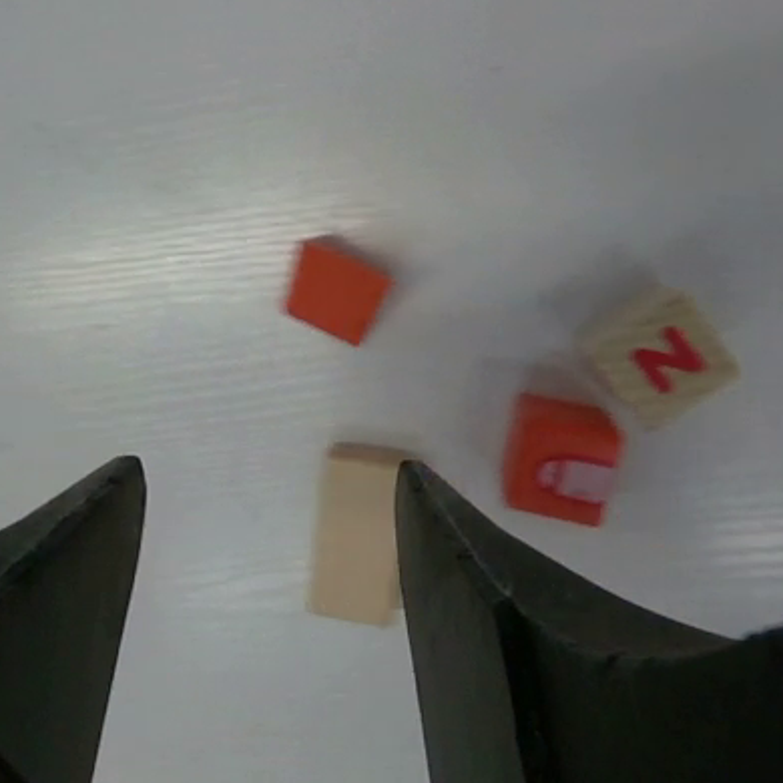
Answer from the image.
1. Were the wrist camera rolled upside down about its lens axis, would the red letter show up to the left or right of the red-orange cube at column 563, row 458?
Left.
2. Imagine arms parked at each side of the frame. Which arm, left or right, would need to stretch more to reach the red letter?
Left.
3. If an object sitting exactly at the photo's centre swapped places with the red-orange cube at column 563, row 458, which way would that object move, left or right?
Right.
